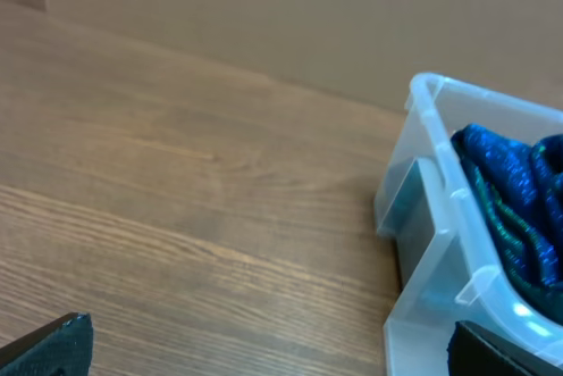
### does the tool need to go right to center on the blue garment at (529, 205)
1) Yes
2) No
1) Yes

### Along the gripper's forward direction, how far do the fingertips have left to the blue garment at (529, 205)?
1) 431 mm
2) 102 mm
3) 267 mm
4) 165 mm
4) 165 mm

